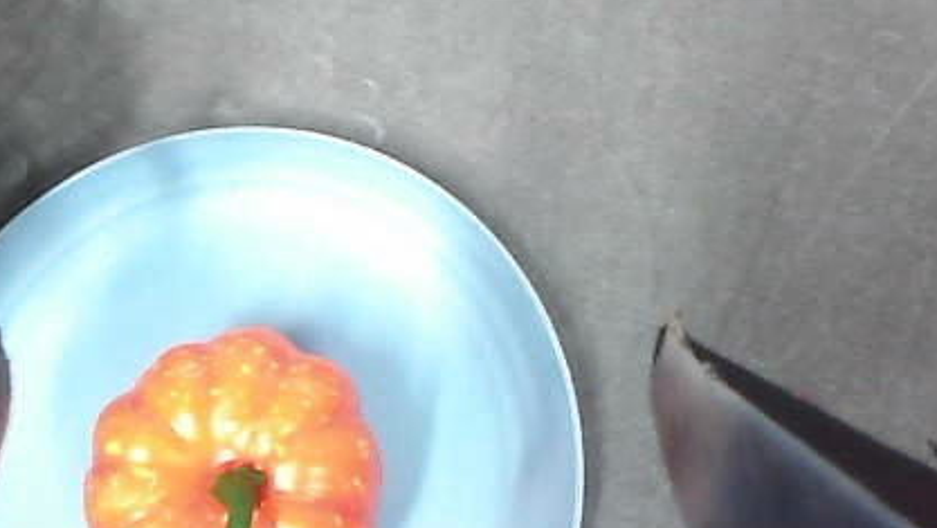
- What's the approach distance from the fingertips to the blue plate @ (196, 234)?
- 187mm
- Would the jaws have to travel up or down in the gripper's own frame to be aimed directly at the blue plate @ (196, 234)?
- Down
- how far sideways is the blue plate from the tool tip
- Left by 44mm
